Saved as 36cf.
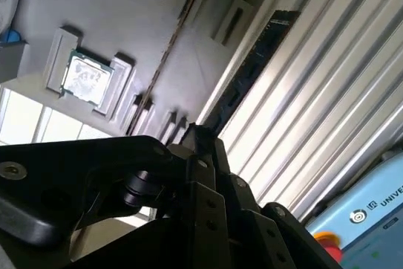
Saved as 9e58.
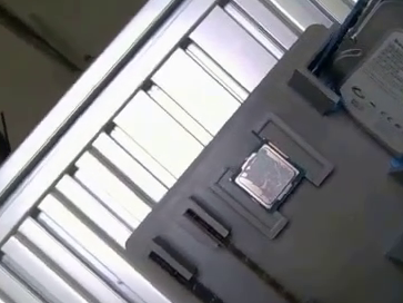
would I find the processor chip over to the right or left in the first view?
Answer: left
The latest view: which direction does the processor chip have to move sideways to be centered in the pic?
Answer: left
